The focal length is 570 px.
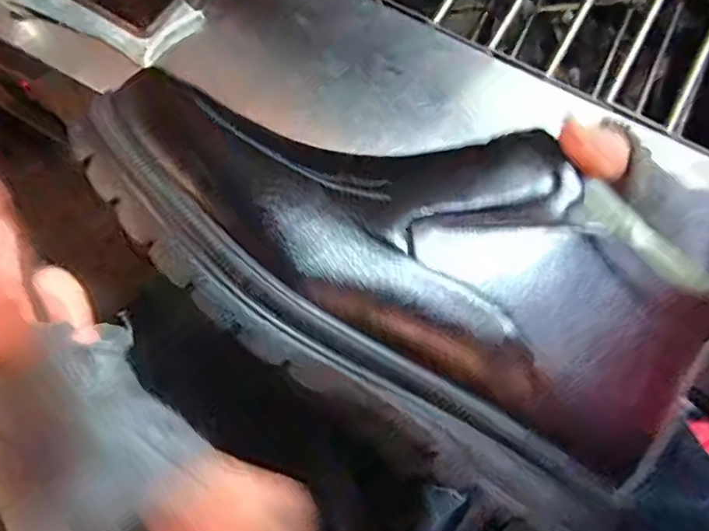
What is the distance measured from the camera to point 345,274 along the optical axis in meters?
0.234

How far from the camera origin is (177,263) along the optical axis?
0.703 ft

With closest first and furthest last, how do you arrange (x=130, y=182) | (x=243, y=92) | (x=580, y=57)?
(x=130, y=182) < (x=243, y=92) < (x=580, y=57)

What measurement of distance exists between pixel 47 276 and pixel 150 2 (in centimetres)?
42.5

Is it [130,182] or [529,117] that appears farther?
[529,117]

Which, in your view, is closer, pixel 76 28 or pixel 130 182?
pixel 130 182

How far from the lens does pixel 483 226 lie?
0.796ft

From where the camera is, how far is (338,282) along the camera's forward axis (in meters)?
0.234

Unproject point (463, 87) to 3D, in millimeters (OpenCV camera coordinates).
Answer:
(106, -174, 544)

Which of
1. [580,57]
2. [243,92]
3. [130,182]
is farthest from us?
[580,57]

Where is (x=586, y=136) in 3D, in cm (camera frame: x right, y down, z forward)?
(10.2, -5.7, 24.8)

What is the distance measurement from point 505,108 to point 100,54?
39.0 centimetres

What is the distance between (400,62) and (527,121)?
5.27 inches

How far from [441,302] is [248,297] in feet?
0.253

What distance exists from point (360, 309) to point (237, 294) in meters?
0.051

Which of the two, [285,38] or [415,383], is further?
[285,38]

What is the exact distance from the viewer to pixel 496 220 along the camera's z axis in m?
0.243

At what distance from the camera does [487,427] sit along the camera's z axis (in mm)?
240

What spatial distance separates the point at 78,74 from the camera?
0.516 metres

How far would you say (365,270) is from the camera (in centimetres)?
23.3

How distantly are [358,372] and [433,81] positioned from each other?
1.276ft

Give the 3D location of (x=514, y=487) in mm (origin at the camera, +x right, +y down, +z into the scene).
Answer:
(65, 90, 244)

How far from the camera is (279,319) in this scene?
0.715ft
